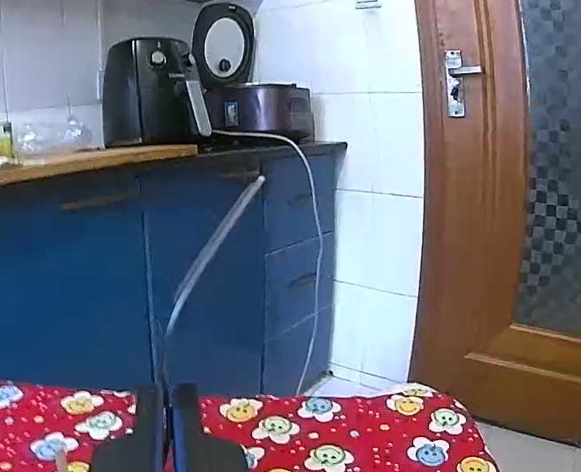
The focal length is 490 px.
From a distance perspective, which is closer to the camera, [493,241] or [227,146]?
[227,146]

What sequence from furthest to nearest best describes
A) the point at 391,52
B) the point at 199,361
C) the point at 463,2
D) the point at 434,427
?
the point at 391,52, the point at 463,2, the point at 199,361, the point at 434,427

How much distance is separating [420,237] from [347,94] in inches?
18.73

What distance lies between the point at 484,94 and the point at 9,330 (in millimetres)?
1229

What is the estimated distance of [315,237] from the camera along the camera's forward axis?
4.739 ft

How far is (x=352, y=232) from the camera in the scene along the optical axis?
5.063 feet

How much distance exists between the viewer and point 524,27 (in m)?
1.11

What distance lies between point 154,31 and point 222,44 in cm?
23.3

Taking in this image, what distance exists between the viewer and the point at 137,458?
8.3 cm

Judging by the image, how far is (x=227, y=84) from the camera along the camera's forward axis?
144.0 cm

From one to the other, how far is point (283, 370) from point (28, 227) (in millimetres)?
926

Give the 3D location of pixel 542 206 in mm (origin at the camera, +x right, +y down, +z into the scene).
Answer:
(689, -88, 1191)

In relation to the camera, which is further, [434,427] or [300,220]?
[300,220]

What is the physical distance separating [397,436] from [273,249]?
2.932 feet

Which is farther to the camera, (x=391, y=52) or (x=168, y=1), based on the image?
(x=168, y=1)

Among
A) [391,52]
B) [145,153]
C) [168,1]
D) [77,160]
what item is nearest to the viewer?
[77,160]

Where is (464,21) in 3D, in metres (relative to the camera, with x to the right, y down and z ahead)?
(0.502, -0.572, 1.181)

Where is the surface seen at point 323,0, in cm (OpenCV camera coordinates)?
(13.9, -73.7, 141.8)

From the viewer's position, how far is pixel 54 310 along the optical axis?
740 millimetres

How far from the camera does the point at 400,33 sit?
4.330 feet

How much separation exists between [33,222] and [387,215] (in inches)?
41.16

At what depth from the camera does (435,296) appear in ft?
4.54

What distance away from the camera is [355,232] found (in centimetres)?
153.7
